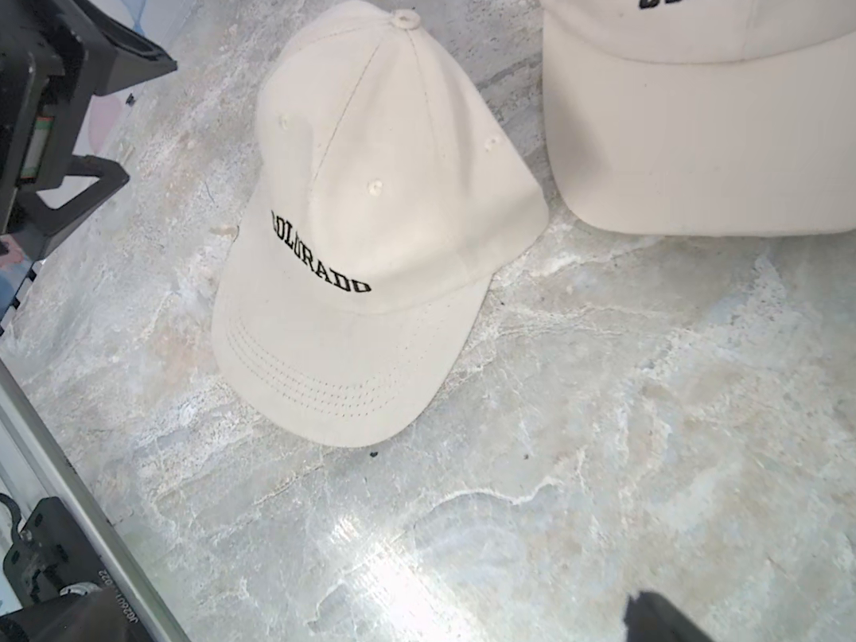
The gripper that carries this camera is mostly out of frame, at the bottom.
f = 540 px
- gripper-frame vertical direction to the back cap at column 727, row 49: up
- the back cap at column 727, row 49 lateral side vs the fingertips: right
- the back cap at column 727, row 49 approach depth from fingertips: 0.207 m
